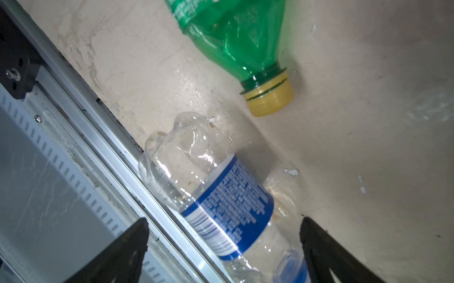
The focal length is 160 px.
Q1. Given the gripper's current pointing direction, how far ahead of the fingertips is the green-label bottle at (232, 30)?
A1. Around 41 mm forward.

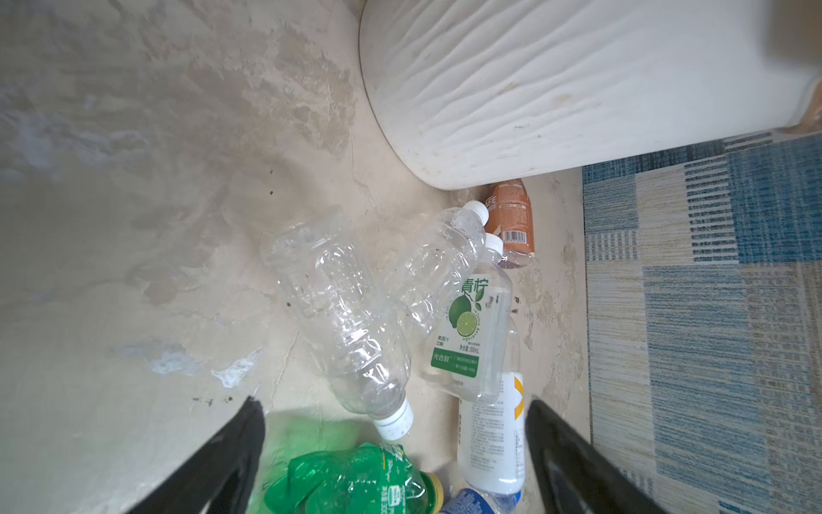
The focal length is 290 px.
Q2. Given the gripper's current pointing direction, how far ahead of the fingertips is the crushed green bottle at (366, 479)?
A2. Around 52 mm forward.

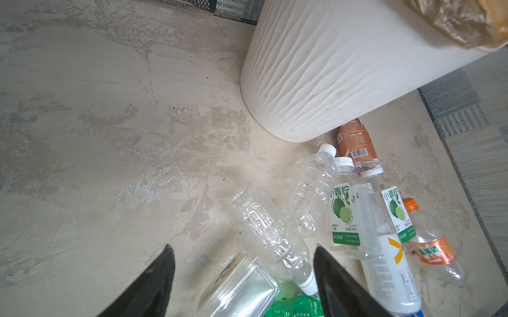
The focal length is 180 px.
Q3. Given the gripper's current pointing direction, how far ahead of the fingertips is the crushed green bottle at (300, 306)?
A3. Around 67 mm forward.

